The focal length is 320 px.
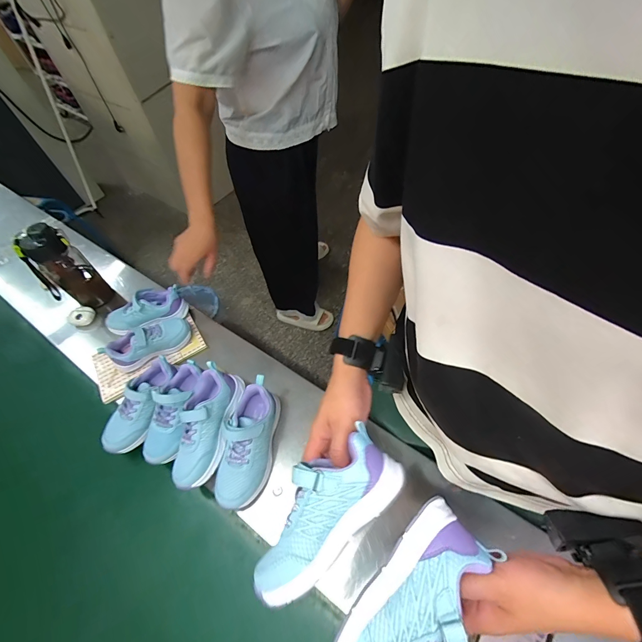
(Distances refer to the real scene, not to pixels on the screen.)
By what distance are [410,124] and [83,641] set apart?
71.7 cm

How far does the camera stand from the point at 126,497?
582 mm

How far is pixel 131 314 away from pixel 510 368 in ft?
2.250

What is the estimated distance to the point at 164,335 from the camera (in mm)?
637

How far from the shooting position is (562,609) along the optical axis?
243 mm

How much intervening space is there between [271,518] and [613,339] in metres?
0.499

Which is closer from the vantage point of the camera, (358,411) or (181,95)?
(358,411)

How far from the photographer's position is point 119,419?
555mm

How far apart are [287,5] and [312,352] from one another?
3.735ft

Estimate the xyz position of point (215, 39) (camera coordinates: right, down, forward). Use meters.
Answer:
(-0.189, -0.503, 0.576)

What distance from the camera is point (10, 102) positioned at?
1.632 m

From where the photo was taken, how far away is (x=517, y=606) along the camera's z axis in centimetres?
25.3

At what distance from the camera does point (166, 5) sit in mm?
538

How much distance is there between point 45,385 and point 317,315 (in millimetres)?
1012

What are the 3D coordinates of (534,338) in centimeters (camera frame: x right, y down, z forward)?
(13.7, 1.1, 20.7)

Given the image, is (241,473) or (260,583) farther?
(241,473)

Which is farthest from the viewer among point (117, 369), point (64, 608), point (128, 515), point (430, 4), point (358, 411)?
point (117, 369)

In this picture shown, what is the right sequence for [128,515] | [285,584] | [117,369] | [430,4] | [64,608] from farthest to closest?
[117,369], [128,515], [64,608], [285,584], [430,4]

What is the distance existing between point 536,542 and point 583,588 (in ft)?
0.816

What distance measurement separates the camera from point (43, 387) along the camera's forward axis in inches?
27.66

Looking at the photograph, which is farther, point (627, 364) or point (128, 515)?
point (128, 515)

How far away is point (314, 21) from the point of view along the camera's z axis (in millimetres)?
666

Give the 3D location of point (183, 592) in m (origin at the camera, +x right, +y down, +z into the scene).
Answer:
(-0.201, 0.397, 0.472)
